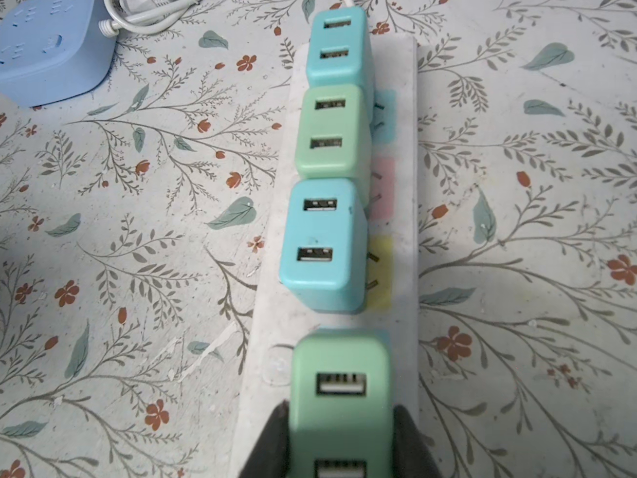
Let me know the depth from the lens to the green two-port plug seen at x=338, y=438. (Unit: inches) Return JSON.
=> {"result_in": 3.0}
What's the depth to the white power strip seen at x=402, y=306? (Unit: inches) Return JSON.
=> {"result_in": 5.6}
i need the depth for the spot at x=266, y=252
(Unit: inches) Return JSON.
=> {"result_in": 6.7}
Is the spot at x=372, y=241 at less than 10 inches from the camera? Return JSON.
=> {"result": true}
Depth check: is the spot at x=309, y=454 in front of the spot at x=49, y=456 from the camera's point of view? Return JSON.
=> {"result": true}
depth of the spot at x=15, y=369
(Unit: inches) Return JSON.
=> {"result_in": 8.6}
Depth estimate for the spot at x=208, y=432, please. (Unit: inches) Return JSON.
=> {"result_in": 6.9}
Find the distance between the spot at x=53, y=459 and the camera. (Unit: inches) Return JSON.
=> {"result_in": 7.6}
